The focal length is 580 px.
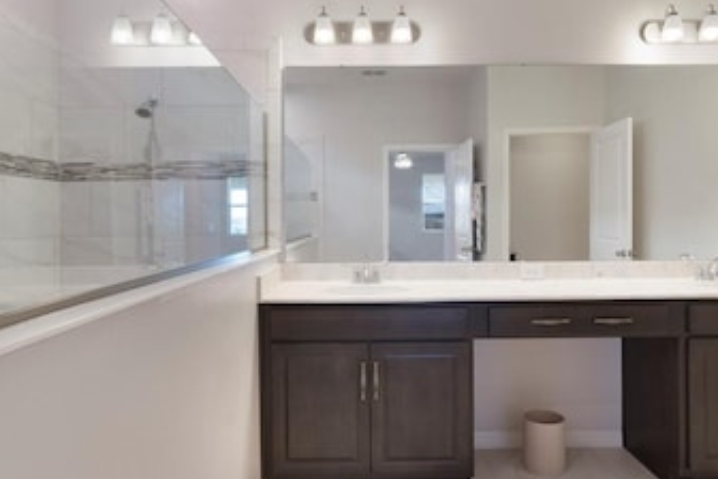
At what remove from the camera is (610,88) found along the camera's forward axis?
281 centimetres

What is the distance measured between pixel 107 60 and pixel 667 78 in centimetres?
250

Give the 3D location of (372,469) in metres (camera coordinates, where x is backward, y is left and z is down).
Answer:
(-2.40, -0.06, 0.94)

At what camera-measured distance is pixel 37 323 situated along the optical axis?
87 cm

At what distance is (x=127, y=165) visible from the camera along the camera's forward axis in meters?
1.93

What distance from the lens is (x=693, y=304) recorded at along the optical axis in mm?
2375

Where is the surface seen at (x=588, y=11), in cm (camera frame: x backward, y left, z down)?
(-279, -112, -111)

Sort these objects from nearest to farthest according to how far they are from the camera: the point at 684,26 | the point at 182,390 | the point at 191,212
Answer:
the point at 182,390
the point at 191,212
the point at 684,26

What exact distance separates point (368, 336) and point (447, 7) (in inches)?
64.1

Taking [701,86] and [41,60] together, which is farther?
[701,86]

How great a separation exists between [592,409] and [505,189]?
1.20 meters

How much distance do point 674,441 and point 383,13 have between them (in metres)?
2.32

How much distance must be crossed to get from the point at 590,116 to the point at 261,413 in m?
2.07

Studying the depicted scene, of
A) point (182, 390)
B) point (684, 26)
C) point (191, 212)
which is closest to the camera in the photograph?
point (182, 390)

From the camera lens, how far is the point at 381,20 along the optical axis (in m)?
2.82

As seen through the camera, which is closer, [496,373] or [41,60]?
[41,60]

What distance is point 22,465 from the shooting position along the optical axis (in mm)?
762

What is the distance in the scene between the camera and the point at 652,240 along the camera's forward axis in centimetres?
284

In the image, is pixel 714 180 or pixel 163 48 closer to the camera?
pixel 163 48

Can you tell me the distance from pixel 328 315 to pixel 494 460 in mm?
1133

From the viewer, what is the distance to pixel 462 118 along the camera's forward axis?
2.89 metres

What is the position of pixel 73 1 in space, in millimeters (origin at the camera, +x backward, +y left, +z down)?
(-2073, 1005, -843)

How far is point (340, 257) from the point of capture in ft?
9.62
